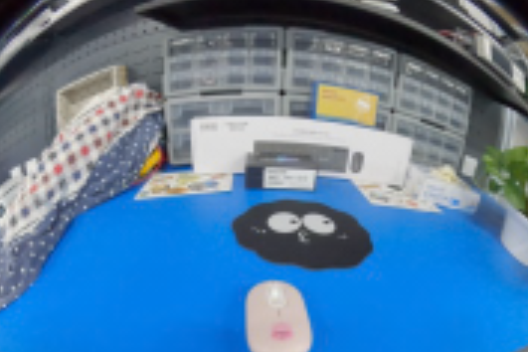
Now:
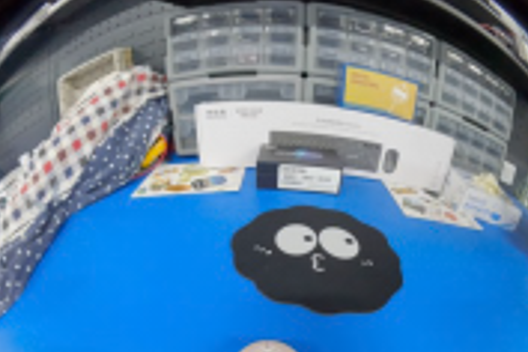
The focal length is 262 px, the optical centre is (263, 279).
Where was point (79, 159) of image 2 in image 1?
[86, 164]
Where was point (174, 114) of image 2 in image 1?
[168, 128]
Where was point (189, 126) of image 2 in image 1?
[181, 139]
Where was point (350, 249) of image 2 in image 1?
[328, 227]
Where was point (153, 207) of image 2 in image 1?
[156, 206]
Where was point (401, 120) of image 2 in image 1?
[365, 127]
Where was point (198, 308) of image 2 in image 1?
[212, 272]
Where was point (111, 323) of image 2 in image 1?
[136, 289]
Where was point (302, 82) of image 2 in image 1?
[280, 98]
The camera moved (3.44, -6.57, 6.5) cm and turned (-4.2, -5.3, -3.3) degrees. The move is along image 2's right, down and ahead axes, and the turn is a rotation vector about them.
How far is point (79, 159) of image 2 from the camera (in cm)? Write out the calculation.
In image 1: (86, 164)
Lens distortion: too large to triangulate
Estimated depth ≈ 36.9 cm
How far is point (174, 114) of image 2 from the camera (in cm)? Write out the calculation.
In image 1: (168, 128)
Lens distortion: too large to triangulate
Estimated depth ≈ 47.3 cm
